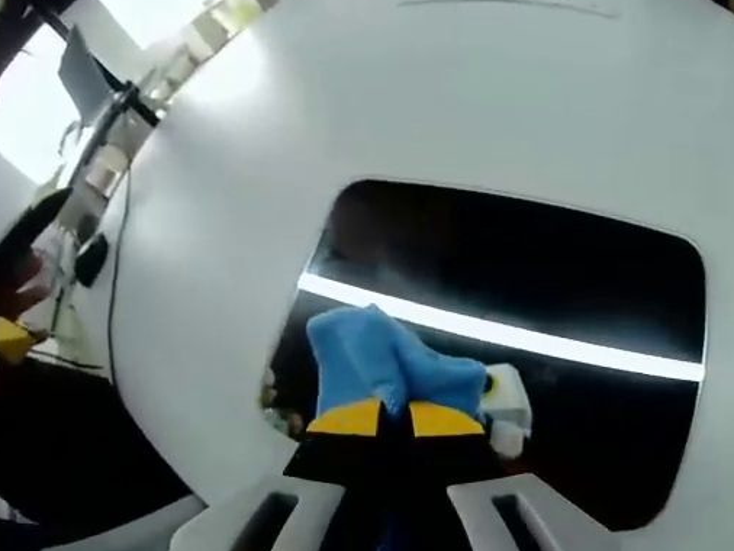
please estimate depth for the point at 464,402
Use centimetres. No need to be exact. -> 11
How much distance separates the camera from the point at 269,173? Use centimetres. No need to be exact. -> 24
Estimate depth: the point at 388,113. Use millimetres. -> 212
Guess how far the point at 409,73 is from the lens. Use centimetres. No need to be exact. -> 23
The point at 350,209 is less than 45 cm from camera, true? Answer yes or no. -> Yes
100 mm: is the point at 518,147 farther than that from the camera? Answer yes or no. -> Yes
